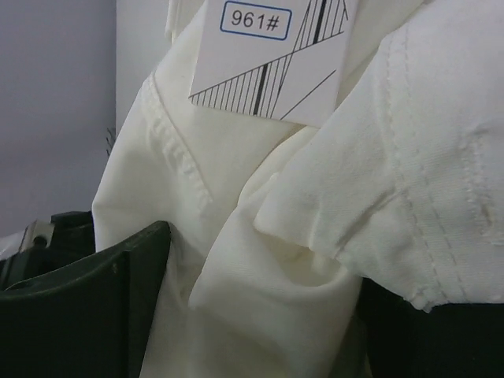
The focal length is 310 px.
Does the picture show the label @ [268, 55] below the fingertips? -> No.
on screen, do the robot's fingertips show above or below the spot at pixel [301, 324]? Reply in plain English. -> The robot's fingertips appear above the spot at pixel [301, 324] in the image.
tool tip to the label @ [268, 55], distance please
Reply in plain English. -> That's about 7.7 centimetres.
